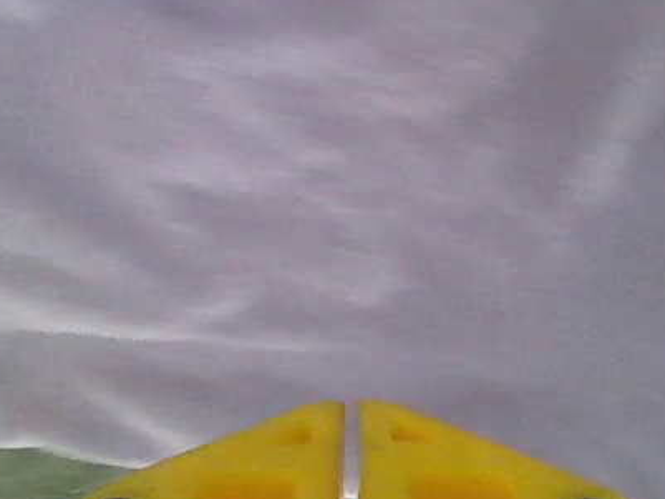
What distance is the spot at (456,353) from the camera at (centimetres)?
around 16.9 cm

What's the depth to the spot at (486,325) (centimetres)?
around 16.3 cm

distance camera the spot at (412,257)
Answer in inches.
around 6.4 in

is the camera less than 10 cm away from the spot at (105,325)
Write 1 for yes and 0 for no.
0

